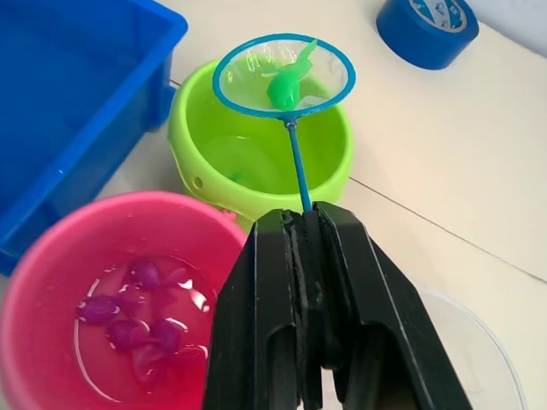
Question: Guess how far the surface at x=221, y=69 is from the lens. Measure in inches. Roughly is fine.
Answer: 8 inches

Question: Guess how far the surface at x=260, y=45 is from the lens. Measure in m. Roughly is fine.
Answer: 0.20 meters

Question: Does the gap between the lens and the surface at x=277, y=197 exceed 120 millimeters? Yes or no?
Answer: yes

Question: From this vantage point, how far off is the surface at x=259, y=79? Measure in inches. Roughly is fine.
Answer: 8 inches

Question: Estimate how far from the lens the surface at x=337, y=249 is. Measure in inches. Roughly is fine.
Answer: 3 inches

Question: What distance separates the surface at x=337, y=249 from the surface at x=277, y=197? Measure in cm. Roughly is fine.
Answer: 14 centimeters

